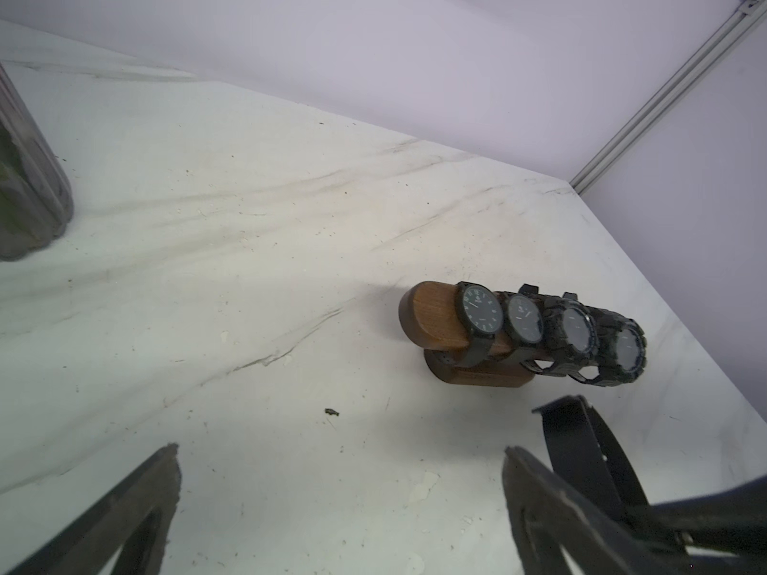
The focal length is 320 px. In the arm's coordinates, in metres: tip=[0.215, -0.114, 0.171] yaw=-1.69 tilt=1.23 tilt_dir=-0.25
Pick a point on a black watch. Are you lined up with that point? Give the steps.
Black watch: pixel (478, 308)
Where the gripper would land if it went straight down: (263, 535)
Offset right in the picture ≈ 0.135 m
Offset up in the picture ≈ 0.133 m
Picture right, in the arm's axes = (cos(yaw), sin(yaw)) = (cos(-1.69), sin(-1.69)) = (-0.119, -0.993)
Picture up, in the arm's axes = (-sin(yaw), cos(yaw)) = (0.993, -0.119)
Move = offset right × picture right + offset up × picture up = 0.135 × (-0.119, -0.993) + 0.133 × (0.993, -0.119) = (0.116, -0.150) m
Target = tip + move = (0.215, -0.114) + (0.116, -0.150) = (0.331, -0.264) m
Distance to move = √(0.116² + (-0.150)²) = 0.190 m
Lined up (within 0.02 m)? 0.190 ≥ 0.02, so no
